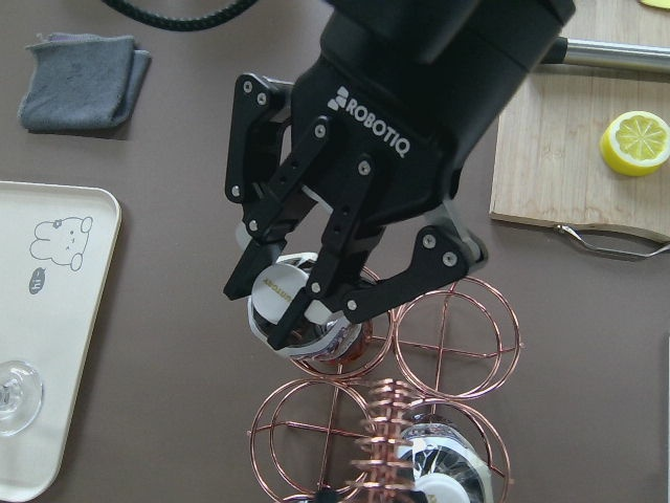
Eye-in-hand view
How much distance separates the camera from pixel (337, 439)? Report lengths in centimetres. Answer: Approximately 43.5 centimetres
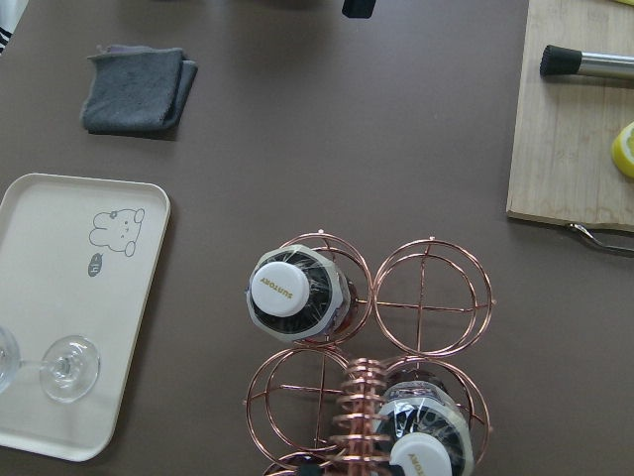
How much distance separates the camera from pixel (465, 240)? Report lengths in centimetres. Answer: Approximately 49.2 centimetres
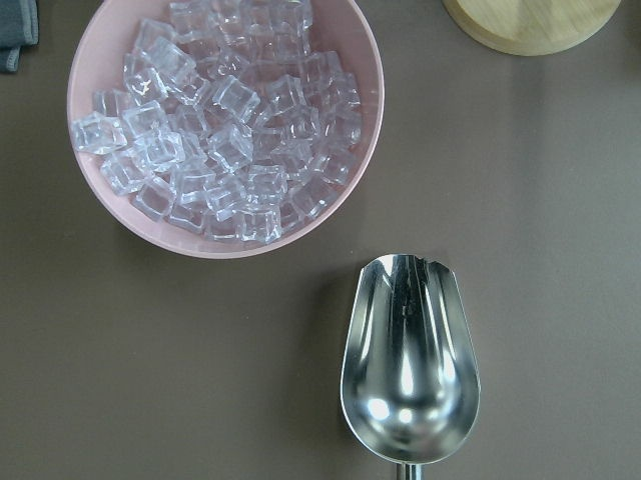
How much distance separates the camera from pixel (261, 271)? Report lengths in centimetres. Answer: Approximately 37.8 centimetres
